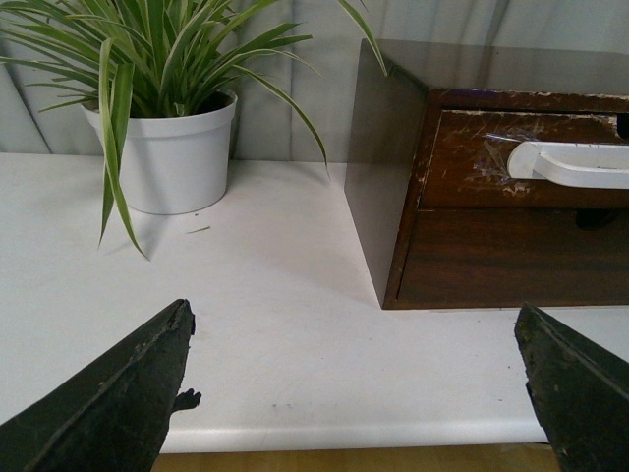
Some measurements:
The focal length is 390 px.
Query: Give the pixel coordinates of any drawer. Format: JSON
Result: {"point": [461, 163]}
